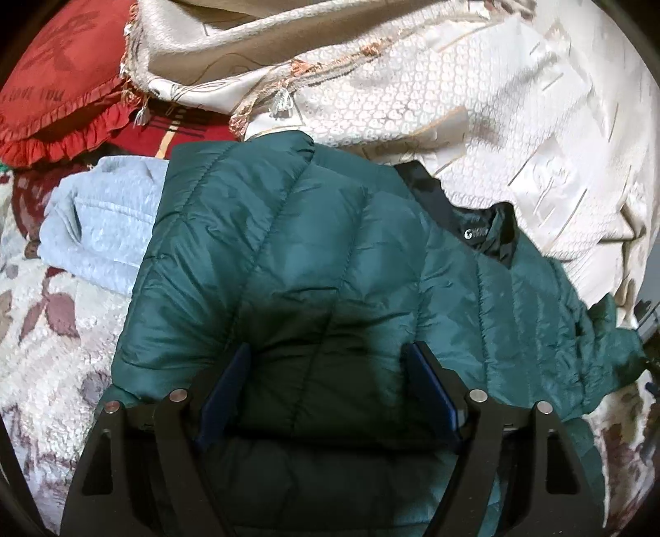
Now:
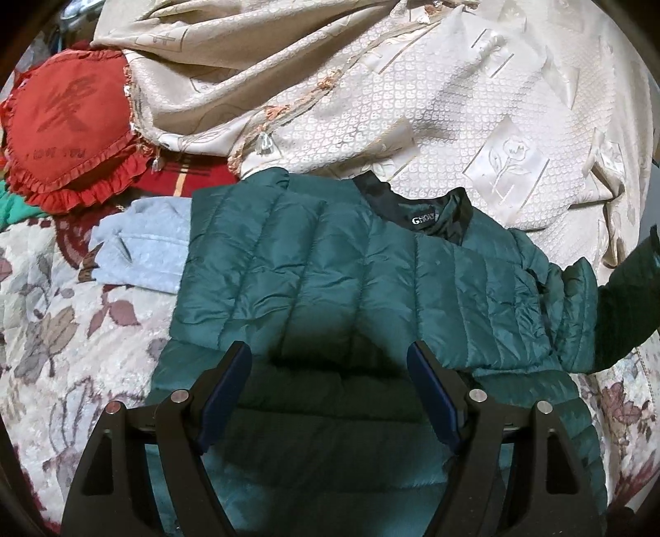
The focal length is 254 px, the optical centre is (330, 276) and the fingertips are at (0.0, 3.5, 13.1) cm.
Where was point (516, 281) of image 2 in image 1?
[560, 320]
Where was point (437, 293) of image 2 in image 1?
[504, 338]
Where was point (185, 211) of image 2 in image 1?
[162, 176]
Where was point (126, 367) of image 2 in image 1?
[54, 409]
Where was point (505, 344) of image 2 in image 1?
[551, 396]
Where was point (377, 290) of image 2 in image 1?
[439, 333]
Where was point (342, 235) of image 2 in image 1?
[395, 245]
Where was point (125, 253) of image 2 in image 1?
[74, 226]
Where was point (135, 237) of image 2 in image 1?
[91, 204]
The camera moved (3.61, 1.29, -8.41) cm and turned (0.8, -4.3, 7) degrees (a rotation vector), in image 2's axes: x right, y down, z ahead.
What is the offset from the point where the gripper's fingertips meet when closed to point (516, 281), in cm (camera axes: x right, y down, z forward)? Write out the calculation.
In image 1: (560, 320)
Lens distortion: too large to triangulate
Depth by eye ≈ 25.8 cm
Right of the camera ≈ 23.6 cm
Down from the camera ≈ 0.6 cm
Offset = (right, down, depth) - fingertips = (23.6, 0.6, 25.8) - (0.0, 3.5, 13.1) = (23.6, -2.9, 12.7) cm
Between the fingers? no
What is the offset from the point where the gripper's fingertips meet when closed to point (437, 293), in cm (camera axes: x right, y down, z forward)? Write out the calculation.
In image 1: (504, 338)
Lens distortion: too large to triangulate
Depth by eye ≈ 21.5 cm
Right of the camera ≈ 9.7 cm
Down from the camera ≈ 1.5 cm
Offset = (right, down, depth) - fingertips = (9.7, 1.5, 21.5) - (0.0, 3.5, 13.1) = (9.7, -2.0, 8.4) cm
Between the fingers? no
